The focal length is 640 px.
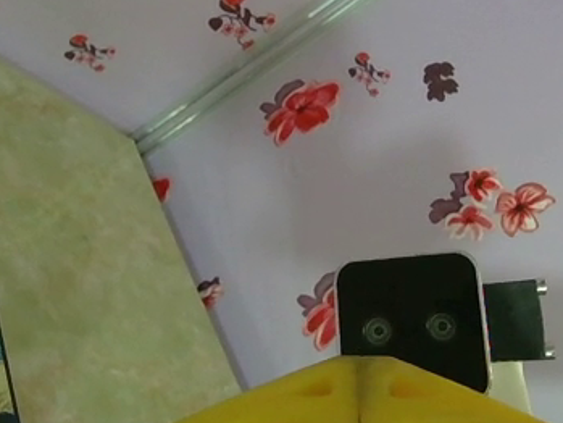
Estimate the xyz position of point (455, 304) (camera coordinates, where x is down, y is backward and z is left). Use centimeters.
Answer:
(2.6, -17.7, -4.9)

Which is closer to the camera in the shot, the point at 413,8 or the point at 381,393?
the point at 381,393

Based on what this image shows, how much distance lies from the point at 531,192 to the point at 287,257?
312 millimetres

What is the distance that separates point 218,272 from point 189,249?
57 millimetres

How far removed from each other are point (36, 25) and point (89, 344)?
370mm

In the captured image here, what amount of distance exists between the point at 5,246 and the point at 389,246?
1.404ft

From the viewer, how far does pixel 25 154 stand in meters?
0.63

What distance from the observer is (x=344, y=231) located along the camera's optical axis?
0.80 metres

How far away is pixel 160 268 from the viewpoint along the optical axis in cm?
73.7

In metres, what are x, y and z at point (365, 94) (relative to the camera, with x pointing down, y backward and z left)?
(-0.157, -0.837, -0.113)

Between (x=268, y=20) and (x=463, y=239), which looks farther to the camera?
(x=268, y=20)

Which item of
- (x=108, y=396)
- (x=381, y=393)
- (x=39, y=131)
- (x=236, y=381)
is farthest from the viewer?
(x=236, y=381)

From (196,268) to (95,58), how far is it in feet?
0.97

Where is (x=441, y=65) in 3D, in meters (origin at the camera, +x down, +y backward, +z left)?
(-0.191, -0.804, -0.210)

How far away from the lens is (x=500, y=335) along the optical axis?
179mm

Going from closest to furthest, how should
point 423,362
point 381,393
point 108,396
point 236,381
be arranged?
1. point 381,393
2. point 423,362
3. point 108,396
4. point 236,381

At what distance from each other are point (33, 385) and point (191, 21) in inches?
19.53

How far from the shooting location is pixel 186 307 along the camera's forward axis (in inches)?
28.93

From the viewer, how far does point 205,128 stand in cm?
92.0

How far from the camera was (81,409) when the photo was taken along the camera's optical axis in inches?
19.32

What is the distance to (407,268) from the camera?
0.18 meters

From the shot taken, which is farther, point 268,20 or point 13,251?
point 268,20

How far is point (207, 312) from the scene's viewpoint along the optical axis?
0.85 meters
